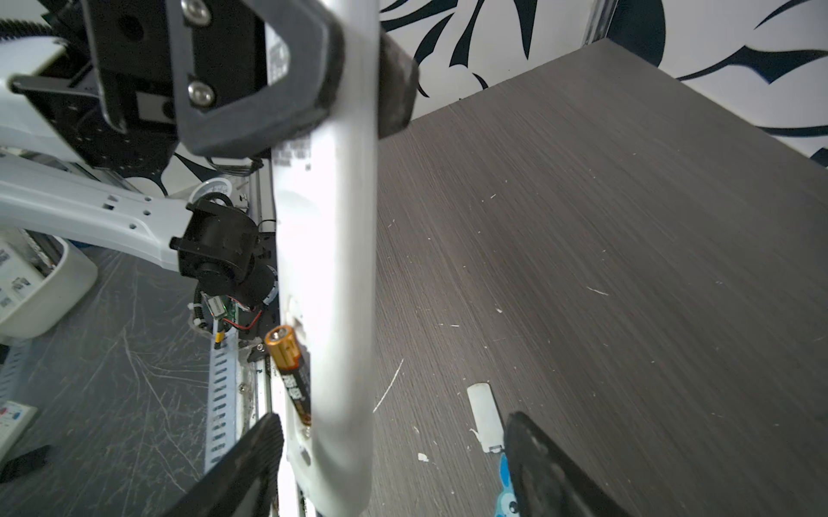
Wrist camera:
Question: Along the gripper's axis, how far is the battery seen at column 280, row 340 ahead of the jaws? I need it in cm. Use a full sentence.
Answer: To be level with the battery seen at column 280, row 340, the gripper must still advance 2.0cm.

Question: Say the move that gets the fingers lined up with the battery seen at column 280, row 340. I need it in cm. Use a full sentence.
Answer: Depth aside, aligning with the battery seen at column 280, row 340 needs a move of 4.0cm to the left and 1.7cm up.

